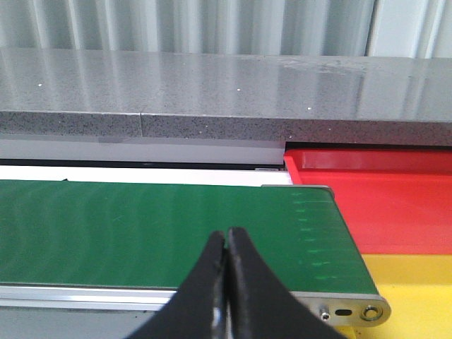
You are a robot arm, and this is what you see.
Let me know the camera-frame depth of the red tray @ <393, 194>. Roughly 19.3 in.
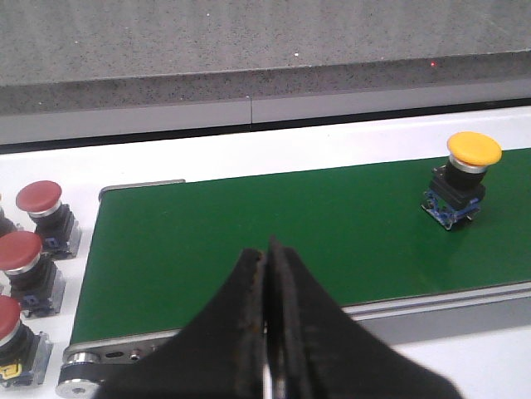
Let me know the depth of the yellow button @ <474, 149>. Roughly 12.5 in.
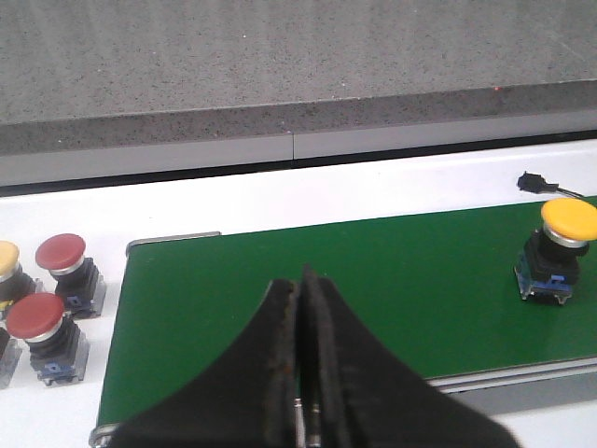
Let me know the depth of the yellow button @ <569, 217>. Roughly 12.6 in.
